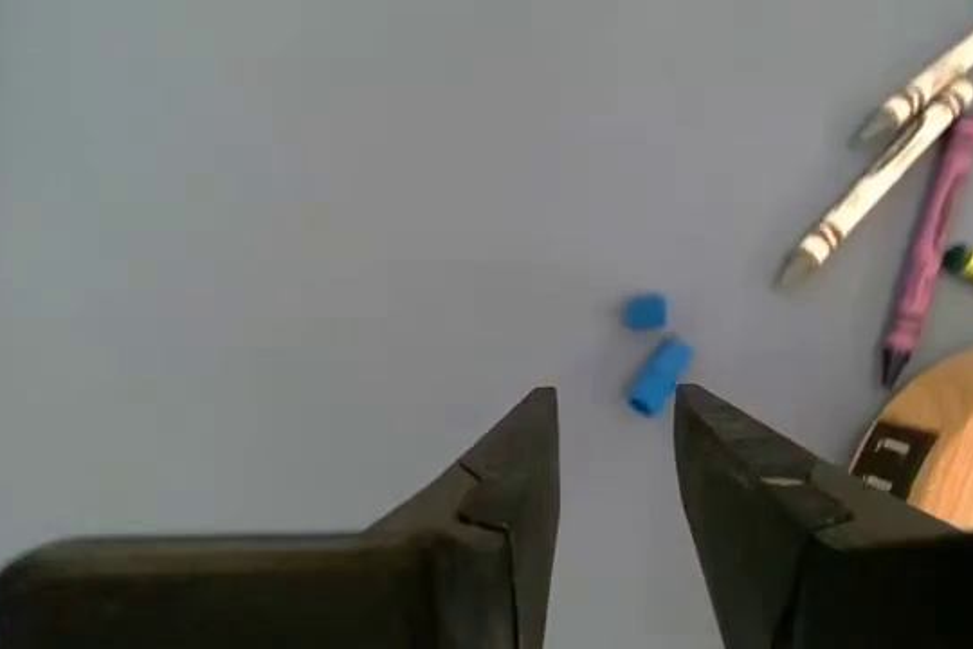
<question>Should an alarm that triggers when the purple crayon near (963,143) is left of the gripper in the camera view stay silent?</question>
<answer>Yes</answer>
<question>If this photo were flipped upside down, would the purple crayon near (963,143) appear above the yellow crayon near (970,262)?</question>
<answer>No</answer>
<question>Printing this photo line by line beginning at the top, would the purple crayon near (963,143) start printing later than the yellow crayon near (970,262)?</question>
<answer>No</answer>
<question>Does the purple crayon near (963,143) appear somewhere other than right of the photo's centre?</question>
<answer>No</answer>
